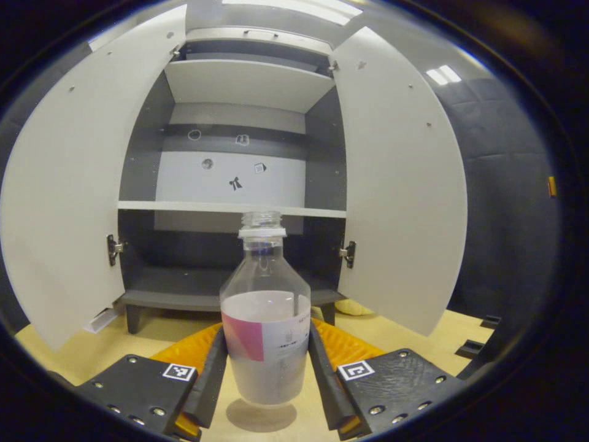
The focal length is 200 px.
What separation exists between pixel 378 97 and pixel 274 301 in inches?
17.42

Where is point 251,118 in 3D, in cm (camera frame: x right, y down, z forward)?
(-13.9, -42.2, 60.5)

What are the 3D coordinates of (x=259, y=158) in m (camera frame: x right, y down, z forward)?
(-0.113, -0.242, 0.622)

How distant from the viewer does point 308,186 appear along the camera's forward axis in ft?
2.158

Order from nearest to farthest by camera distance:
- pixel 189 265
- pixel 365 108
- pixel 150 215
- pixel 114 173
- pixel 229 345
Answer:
1. pixel 229 345
2. pixel 114 173
3. pixel 365 108
4. pixel 150 215
5. pixel 189 265

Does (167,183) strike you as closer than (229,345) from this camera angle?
No

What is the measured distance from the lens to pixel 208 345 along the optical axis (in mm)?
92

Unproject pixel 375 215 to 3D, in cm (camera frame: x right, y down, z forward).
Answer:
(15.2, -1.3, 34.7)

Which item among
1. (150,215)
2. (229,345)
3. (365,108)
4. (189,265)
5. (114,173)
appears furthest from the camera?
(189,265)

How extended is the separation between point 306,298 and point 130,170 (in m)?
0.438

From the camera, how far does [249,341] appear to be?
0.090m

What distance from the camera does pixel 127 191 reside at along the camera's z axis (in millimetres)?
299

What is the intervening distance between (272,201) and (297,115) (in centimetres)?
41.0

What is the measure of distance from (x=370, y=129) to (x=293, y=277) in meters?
0.381

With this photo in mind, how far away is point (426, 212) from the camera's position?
24.3cm

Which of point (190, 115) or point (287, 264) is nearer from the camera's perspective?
point (287, 264)

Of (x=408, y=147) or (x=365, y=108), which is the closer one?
(x=408, y=147)

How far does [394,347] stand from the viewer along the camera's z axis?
333 millimetres

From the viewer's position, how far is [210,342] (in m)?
0.095

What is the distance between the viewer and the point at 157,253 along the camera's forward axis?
46.7 cm

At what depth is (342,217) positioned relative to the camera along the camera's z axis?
1.401 feet

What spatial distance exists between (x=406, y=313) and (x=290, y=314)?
0.259 m

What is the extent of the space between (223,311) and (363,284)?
317 mm
